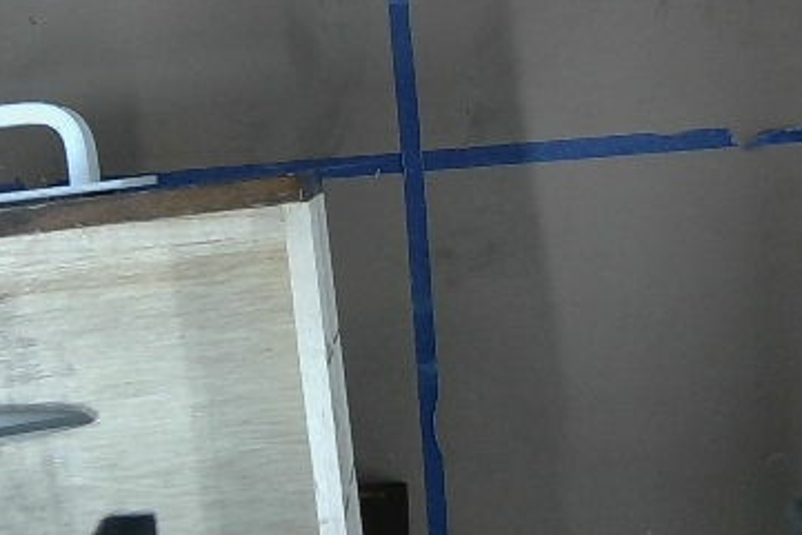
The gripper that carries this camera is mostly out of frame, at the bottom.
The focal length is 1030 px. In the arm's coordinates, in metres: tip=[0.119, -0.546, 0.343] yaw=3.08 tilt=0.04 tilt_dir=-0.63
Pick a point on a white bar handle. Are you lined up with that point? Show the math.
White bar handle: at (81, 152)
Spot straight below the gripper: (437, 217)
Error right in the picture ≈ -0.127 m
Error up in the picture ≈ 0.045 m
Picture right, in the arm's axes = (cos(yaw), sin(yaw)) = (cos(3.08), sin(3.08)) = (-0.998, 0.062)
Picture up, in the arm's axes = (-sin(yaw), cos(yaw)) = (-0.062, -0.998)
Move = error right · picture right + error up · picture up = -0.127 · (-0.998, 0.062) + 0.045 · (-0.062, -0.998) = (0.124, -0.053) m
New position = tip + move = (0.119, -0.546) + (0.124, -0.053) = (0.243, -0.599) m
Distance to move = √(0.124² + (-0.053)²) = 0.135 m
Lined up (within 0.02 m)? 0.135 ≥ 0.02, so no
